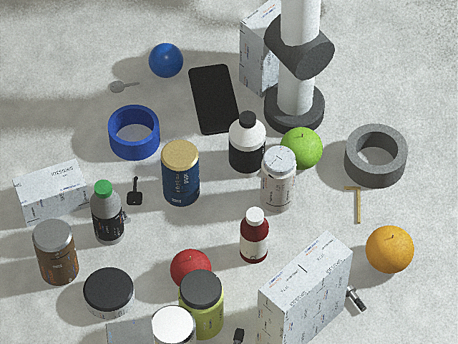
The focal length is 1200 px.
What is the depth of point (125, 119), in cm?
222.9
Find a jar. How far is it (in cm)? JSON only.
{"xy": [278, 179], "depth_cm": 204.3}
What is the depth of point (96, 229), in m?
2.067
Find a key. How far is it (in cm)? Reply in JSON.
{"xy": [134, 195], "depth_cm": 215.4}
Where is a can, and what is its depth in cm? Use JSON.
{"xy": [55, 251], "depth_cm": 195.4}
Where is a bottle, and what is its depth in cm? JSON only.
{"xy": [106, 213], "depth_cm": 201.4}
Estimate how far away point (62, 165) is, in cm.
210.9
